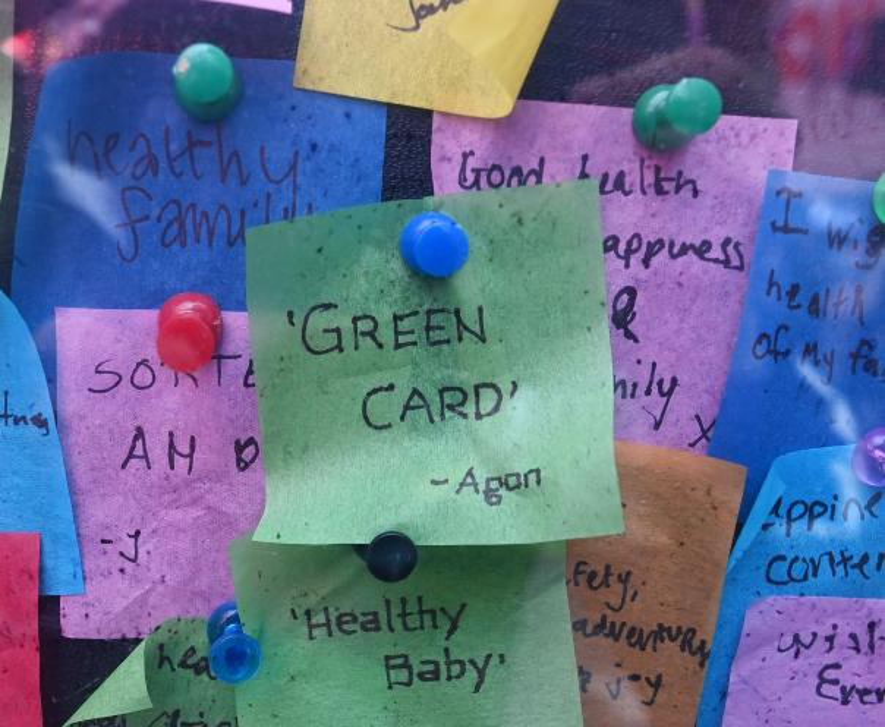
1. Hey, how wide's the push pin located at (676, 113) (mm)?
9 mm
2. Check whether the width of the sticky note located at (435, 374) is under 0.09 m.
yes
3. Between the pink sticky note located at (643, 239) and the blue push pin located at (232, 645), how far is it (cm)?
8.6 cm
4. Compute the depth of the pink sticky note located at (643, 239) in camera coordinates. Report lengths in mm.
193 mm
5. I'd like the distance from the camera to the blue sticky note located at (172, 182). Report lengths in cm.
18.7 cm
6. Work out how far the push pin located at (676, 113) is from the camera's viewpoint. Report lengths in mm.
182 mm
